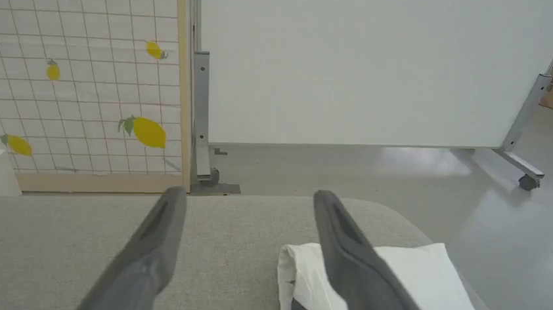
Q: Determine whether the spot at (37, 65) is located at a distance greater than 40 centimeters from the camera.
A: Yes.
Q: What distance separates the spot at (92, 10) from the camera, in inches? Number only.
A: 24.4
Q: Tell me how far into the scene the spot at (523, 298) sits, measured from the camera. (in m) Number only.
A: 0.741
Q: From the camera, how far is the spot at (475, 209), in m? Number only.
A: 1.017
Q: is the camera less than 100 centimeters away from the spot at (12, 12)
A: Yes.
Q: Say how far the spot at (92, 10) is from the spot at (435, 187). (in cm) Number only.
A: 107.4
